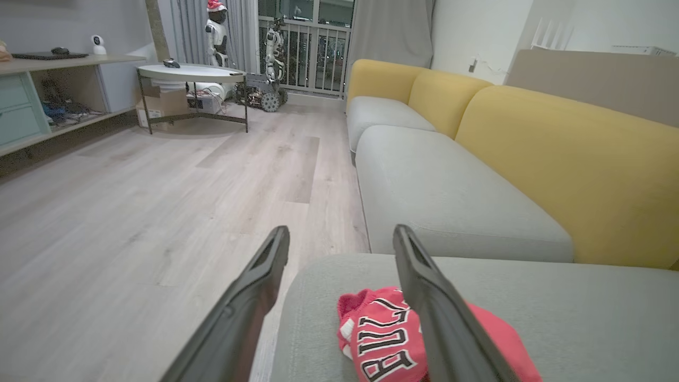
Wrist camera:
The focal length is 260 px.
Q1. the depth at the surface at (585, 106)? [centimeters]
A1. around 91.1 centimeters

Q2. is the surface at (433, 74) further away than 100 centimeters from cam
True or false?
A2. true

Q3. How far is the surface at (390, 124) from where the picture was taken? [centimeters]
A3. around 163.2 centimeters

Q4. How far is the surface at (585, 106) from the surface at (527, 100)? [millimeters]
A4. around 237 millimeters

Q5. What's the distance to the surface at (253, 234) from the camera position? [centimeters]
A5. around 110.0 centimeters

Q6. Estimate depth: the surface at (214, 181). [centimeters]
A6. around 144.4 centimeters

